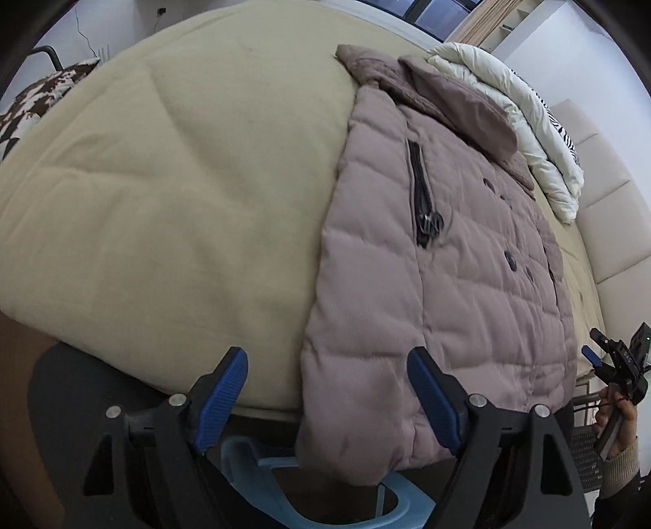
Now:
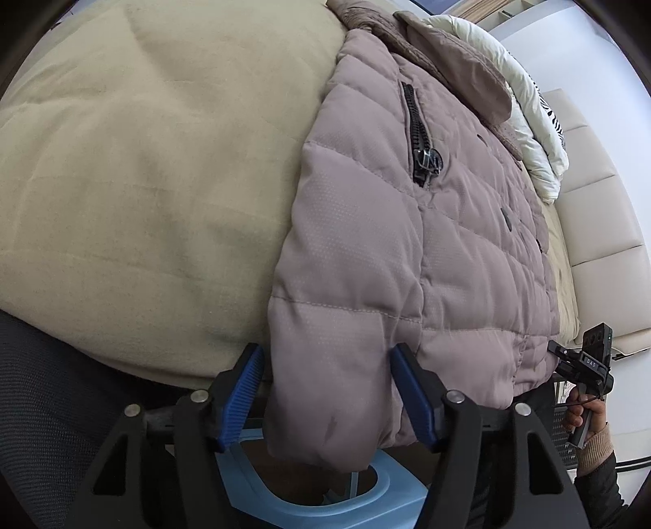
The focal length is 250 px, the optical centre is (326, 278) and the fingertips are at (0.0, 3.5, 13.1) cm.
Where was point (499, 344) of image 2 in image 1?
[500, 378]
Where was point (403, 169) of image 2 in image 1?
[407, 236]
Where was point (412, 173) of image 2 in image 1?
[416, 237]
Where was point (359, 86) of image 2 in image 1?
[368, 161]
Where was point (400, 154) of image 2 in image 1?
[403, 222]
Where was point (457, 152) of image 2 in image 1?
[460, 206]
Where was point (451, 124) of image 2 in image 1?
[454, 178]
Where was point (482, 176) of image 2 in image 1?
[485, 223]
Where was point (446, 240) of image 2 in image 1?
[443, 295]
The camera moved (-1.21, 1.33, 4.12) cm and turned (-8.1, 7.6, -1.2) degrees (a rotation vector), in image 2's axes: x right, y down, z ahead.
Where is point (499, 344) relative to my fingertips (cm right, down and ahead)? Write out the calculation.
Match in image 1: (500, 378)
Lens distortion: too large to triangulate
Estimated depth ≈ 17.3 cm
Right of the camera ≈ 15.0 cm
Down from the camera ≈ 5.7 cm
Offset = (right, down, depth) - fingertips = (15.0, 5.7, 17.3) - (0.0, 3.5, 13.1) = (15.0, 2.2, 4.2) cm
Would closing now pinch that exact spot? no
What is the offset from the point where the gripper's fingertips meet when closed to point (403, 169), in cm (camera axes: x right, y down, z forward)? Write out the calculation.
Match in image 1: (407, 236)
Lens distortion: too large to triangulate
Estimated depth ≈ 14.0 cm
Right of the camera ≈ 4.8 cm
Down from the camera ≈ -6.8 cm
Offset = (right, down, depth) - fingertips = (4.8, -6.8, 14.0) - (0.0, 3.5, 13.1) = (4.8, -10.3, 0.9) cm
Would closing now pinch that exact spot? no
